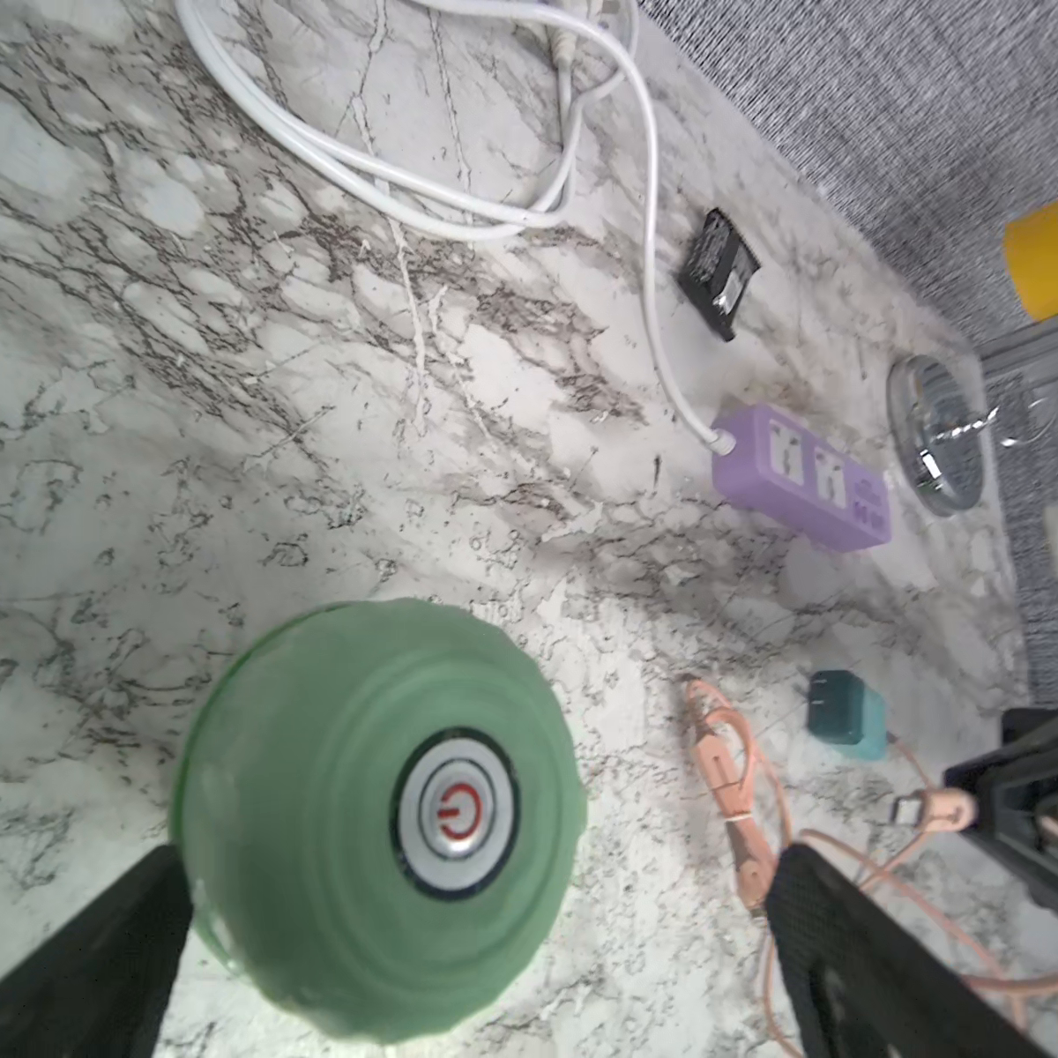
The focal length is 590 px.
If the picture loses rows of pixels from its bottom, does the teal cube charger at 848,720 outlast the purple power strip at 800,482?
no
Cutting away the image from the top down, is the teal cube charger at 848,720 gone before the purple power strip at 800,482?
no
